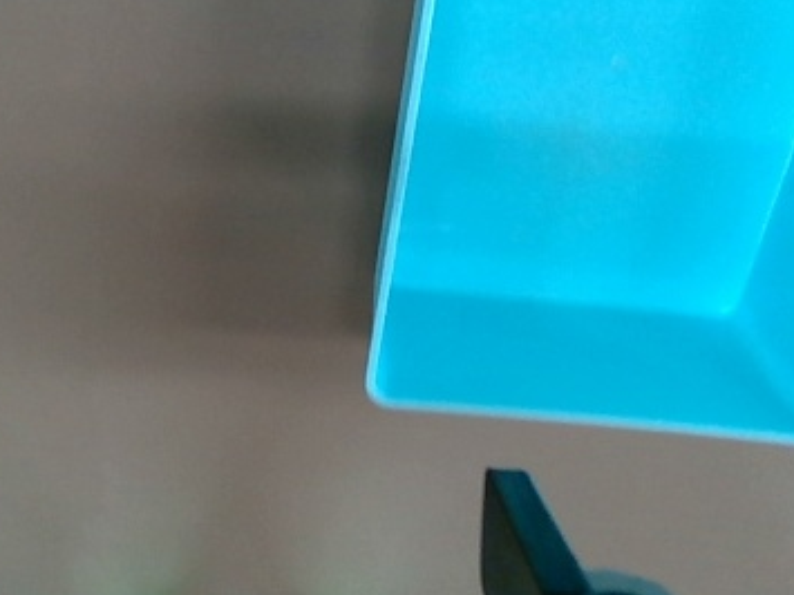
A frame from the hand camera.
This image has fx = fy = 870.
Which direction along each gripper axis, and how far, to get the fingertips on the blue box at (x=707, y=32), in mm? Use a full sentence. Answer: The TCP reaches the blue box at (x=707, y=32) after a tool-frame translation of 233mm to the right, 101mm up and 304mm forward.
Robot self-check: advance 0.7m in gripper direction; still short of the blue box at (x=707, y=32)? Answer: nope
